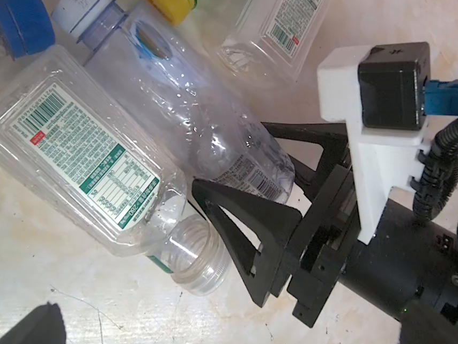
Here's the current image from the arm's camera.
Does the left half of the photo contain more or less of the green-white label @ <63, 131> than the right half? Return JSON. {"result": "more"}
Suppose a robot drags the green-white label @ <63, 131> a little to the right. Relative to the image, is that toward the centre or away from the centre? Return JSON. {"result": "toward the centre"}
